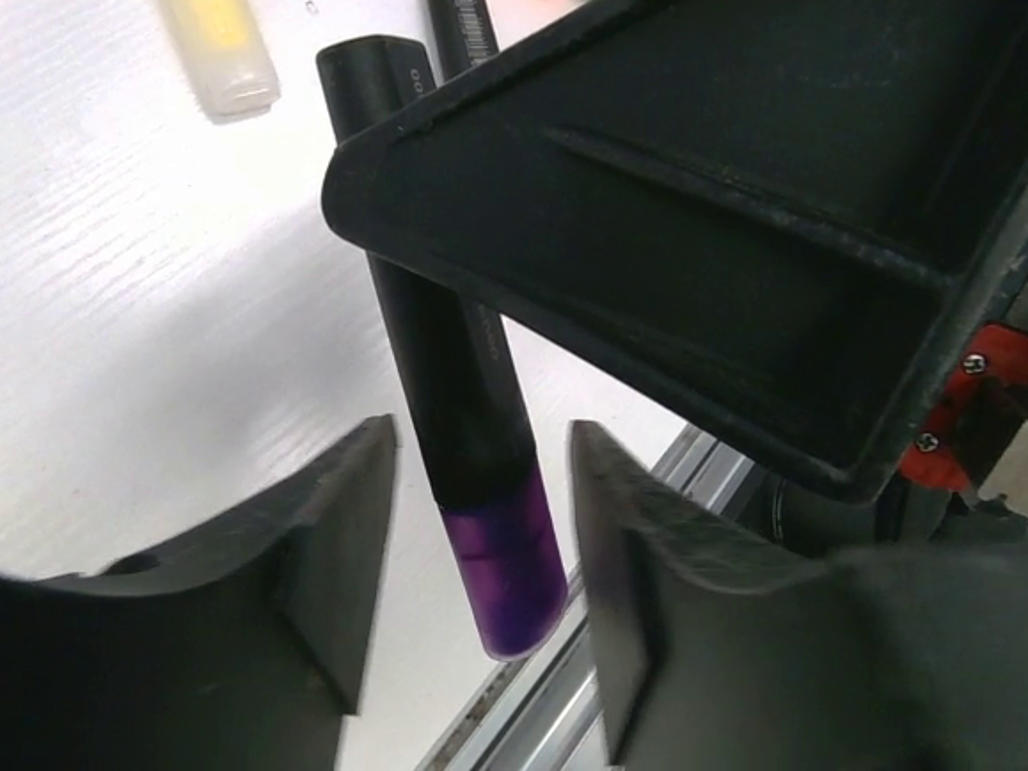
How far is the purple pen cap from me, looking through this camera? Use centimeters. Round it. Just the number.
12
